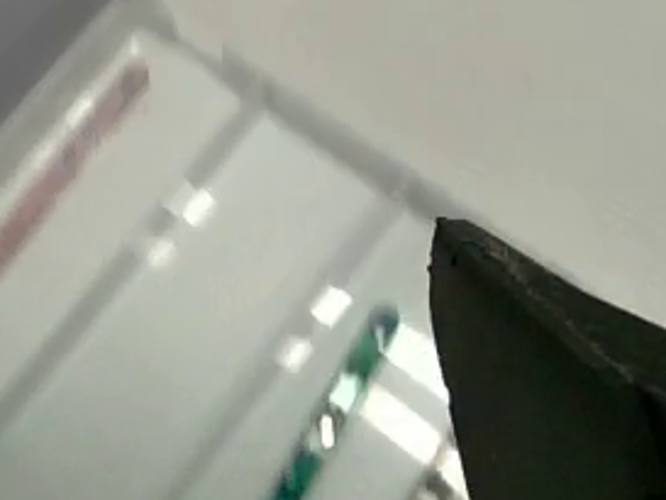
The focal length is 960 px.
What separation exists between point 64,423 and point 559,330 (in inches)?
13.90

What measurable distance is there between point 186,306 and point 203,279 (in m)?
0.01

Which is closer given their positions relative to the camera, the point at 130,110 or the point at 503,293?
the point at 503,293

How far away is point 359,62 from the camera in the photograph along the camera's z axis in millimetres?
461

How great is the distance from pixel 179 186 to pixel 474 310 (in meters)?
0.33

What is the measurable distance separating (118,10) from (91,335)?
151mm

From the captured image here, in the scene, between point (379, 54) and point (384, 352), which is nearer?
point (384, 352)

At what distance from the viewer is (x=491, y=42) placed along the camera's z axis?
462mm

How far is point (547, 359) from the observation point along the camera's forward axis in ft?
0.34

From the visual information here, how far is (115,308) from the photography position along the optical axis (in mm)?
430

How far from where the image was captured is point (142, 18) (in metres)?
0.45

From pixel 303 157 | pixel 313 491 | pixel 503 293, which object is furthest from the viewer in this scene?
pixel 303 157

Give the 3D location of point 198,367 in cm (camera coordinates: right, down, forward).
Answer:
(-5.9, 5.1, 42.4)

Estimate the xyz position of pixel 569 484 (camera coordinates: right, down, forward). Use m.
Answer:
(0.022, 0.022, 0.099)

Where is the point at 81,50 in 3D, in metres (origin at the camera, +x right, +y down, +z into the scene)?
(-0.117, -0.093, 0.431)

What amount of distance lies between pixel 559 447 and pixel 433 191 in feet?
1.13

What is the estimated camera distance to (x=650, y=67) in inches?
17.99

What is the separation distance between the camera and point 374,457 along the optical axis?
41.4cm

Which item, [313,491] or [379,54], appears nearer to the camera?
[313,491]

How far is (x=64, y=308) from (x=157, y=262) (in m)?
0.05

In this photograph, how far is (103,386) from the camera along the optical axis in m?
0.42

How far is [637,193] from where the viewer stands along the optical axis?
44.3 centimetres

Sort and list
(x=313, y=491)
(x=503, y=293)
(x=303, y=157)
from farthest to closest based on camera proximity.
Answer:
(x=303, y=157)
(x=313, y=491)
(x=503, y=293)
